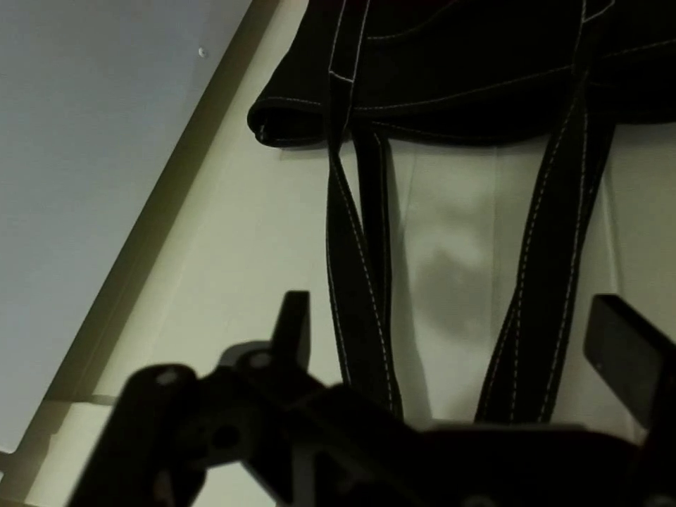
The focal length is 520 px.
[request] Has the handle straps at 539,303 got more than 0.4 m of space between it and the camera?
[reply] Nope.
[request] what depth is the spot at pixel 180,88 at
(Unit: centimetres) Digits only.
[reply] 62.7
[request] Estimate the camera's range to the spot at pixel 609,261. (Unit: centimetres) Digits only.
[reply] 37.3
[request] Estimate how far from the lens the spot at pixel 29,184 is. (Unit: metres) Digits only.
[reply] 0.455
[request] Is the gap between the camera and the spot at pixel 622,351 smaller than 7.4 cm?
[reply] Nope.
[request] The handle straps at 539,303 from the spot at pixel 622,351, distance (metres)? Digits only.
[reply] 0.186
